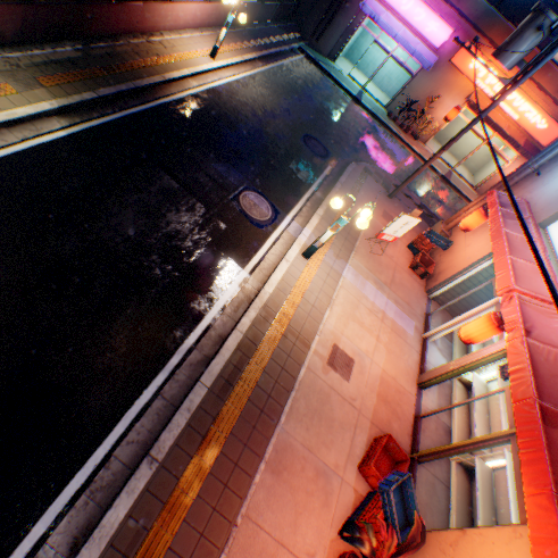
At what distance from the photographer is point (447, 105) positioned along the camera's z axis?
2086cm

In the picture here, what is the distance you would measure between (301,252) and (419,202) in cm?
951

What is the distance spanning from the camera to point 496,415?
31.1 feet

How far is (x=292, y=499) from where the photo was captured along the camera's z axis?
6334mm

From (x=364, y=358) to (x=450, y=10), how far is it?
19275 millimetres

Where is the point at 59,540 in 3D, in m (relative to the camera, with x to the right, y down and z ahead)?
(-2.71, 3.20, 4.59)

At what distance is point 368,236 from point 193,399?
8.51 meters

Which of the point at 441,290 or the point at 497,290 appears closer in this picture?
the point at 497,290

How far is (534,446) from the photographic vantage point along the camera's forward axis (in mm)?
5016

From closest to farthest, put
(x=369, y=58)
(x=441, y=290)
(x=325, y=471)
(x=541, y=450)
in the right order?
(x=541, y=450) → (x=325, y=471) → (x=441, y=290) → (x=369, y=58)

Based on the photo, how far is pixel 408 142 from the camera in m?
21.2

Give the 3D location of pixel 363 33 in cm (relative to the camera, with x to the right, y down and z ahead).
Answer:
(542, -1593, 2275)

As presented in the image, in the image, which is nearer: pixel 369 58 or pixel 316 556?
pixel 316 556

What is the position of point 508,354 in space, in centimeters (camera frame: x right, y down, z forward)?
(384, 123, 639)

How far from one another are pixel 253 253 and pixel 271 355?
9.07ft

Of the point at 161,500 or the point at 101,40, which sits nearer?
the point at 161,500

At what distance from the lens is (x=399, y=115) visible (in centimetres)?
2206

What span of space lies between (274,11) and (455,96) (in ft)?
36.6

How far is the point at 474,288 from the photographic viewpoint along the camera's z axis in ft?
35.2

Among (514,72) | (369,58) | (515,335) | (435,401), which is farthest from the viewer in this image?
(369,58)

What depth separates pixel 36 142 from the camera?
7.26m

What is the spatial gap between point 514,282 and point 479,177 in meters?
19.5

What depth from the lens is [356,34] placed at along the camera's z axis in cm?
2187
